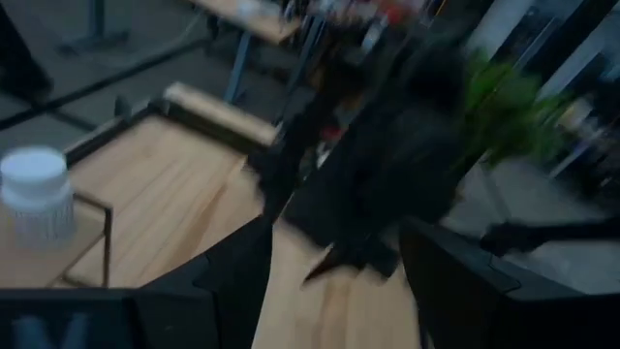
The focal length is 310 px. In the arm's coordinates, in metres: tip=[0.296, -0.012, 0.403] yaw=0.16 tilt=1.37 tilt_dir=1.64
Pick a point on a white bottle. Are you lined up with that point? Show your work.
White bottle: at (35, 190)
Spot straight below the gripper: below the image
Gap right in the image ≈ -0.193 m
Gap up in the image ≈ 0.134 m
Image right, in the arm's axes = (cos(yaw), sin(yaw)) = (cos(0.16), sin(0.16)) = (0.987, 0.159)
Image up, in the arm's axes = (-sin(yaw), cos(yaw)) = (-0.159, 0.987)
Move = gap right × image right + gap up × image up = -0.193 × (0.987, 0.159) + 0.134 × (-0.159, 0.987) = (-0.212, 0.102) m
Target = tip + move = (0.296, -0.012) + (-0.212, 0.102) = (0.084, 0.090) m
Length of the move = √((-0.212)² + 0.102²) = 0.235 m
Lined up (within 0.02 m)? 0.235 ≥ 0.02, so no
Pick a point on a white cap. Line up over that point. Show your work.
White cap: at (33, 166)
Spot straight below the gripper: below the image
Gap right in the image ≈ -0.205 m
Gap up in the image ≈ 0.150 m
Image right, in the arm's axes = (cos(yaw), sin(yaw)) = (cos(0.16), sin(0.16)) = (0.987, 0.159)
Image up, in the arm's axes = (-sin(yaw), cos(yaw)) = (-0.159, 0.987)
Move = gap right × image right + gap up × image up = -0.205 × (0.987, 0.159) + 0.150 × (-0.159, 0.987) = (-0.226, 0.115) m
Target = tip + move = (0.296, -0.012) + (-0.226, 0.115) = (0.070, 0.103) m
Length of the move = √((-0.226)² + 0.115²) = 0.254 m
Already lined up (within 0.02 m)? 0.254 ≥ 0.02, so no
